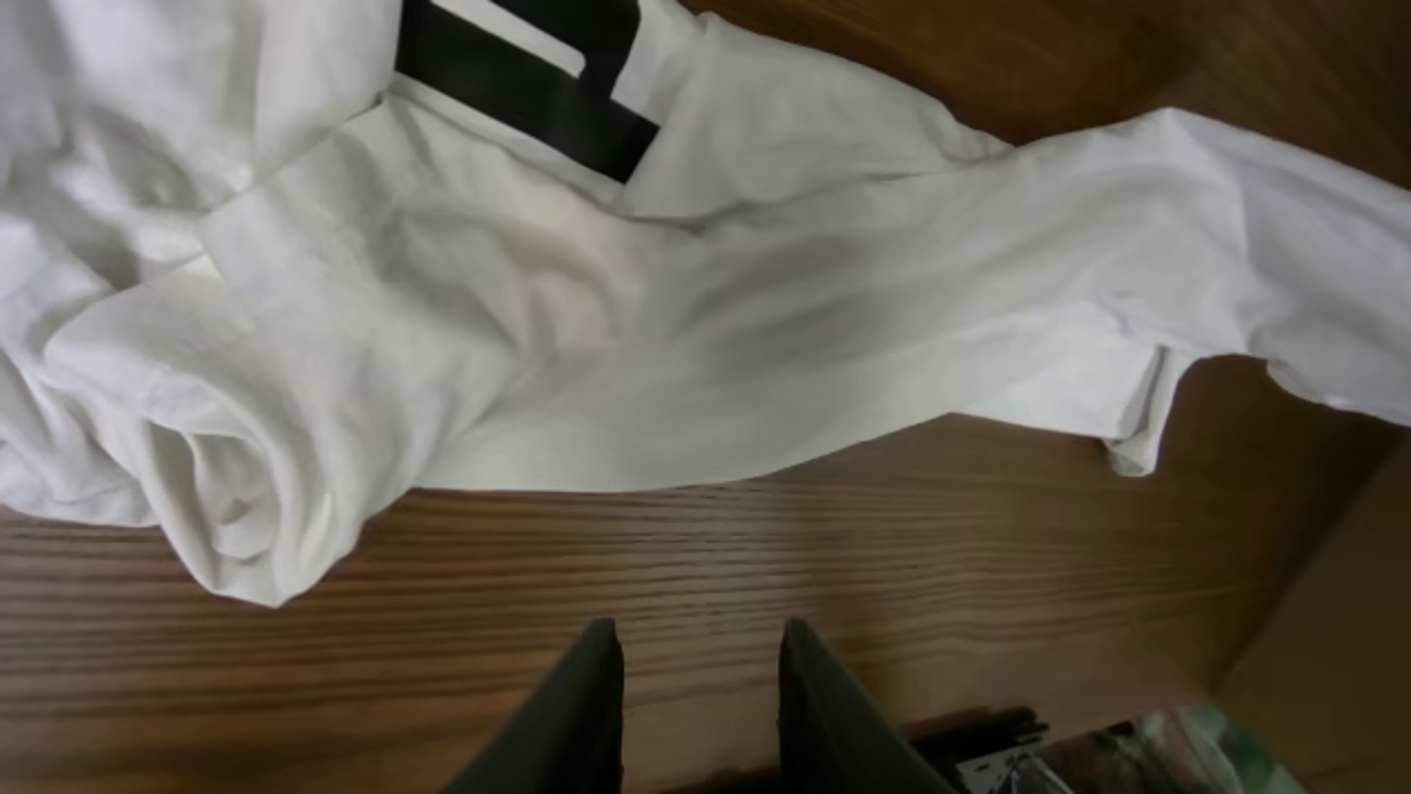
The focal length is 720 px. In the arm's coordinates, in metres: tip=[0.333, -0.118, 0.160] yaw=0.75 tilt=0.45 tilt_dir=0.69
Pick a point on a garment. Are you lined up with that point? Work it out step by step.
Garment: pixel (448, 243)
Where the gripper would land: (499, 321)
Offset right in the image ≈ -0.010 m
Offset up in the image ≈ 0.020 m
Image right, in the arm's axes = (cos(yaw), sin(yaw)) = (cos(0.75), sin(0.75)) = (0.732, 0.682)
Image up, in the arm's axes = (-sin(yaw), cos(yaw)) = (-0.682, 0.732)
Move = offset right × image right + offset up × image up = -0.010 × (0.732, 0.682) + 0.020 × (-0.682, 0.732) = (-0.021, 0.008) m
New position = tip + move = (0.333, -0.118) + (-0.021, 0.008) = (0.312, -0.110) m
Length of the move = √((-0.021)² + 0.008²) = 0.022 m
Lined up (within 0.02 m)? 0.022 ≥ 0.02, so no
